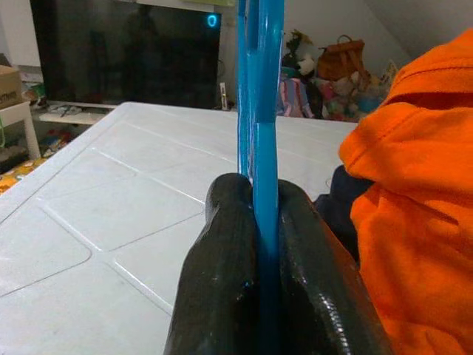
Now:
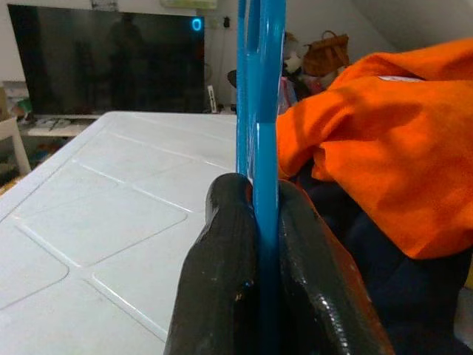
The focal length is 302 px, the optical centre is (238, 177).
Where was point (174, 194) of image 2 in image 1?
[190, 187]
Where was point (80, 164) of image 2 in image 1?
[99, 152]
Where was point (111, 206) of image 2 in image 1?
[130, 195]
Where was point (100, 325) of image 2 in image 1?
[123, 307]
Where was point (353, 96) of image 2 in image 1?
moved
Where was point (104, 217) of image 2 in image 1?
[123, 204]
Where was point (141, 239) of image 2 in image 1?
[160, 228]
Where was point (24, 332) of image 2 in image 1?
[52, 307]
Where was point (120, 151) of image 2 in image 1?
[137, 141]
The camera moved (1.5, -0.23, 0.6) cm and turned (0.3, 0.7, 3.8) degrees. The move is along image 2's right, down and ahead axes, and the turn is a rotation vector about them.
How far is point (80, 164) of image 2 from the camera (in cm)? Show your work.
In image 1: (99, 152)
Lens distortion: small
With the camera's turn undone = (99, 152) rotated by (-0.3, -0.7, -3.8) degrees = (93, 163)
Parallax in x = 93 - 80 = 13 px
Pixels from centre = 93 - 238 = -145 px
Depth = (focal length * move right - pixels from centre * move ahead) / parallax = (302 * 1.5 - (-145) * 0.6) / 13 = (453 - (-87)) / 13 = 540 / 13 = 41.5 cm
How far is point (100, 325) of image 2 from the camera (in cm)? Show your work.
In image 1: (123, 307)
Lens distortion: small
With the camera's turn undone = (123, 307) rotated by (-0.3, -0.7, -3.8) degrees = (127, 317)
Parallax in x = 127 - 100 = 27 px
Pixels from centre = 127 - 238 = -111 px
Depth = (focal length * move right - pixels from centre * move ahead) / parallax = (302 * 1.5 - (-111) * 0.6) / 27 = (453 - (-66.6)) / 27 = 519.6 / 27 = 19.2 cm
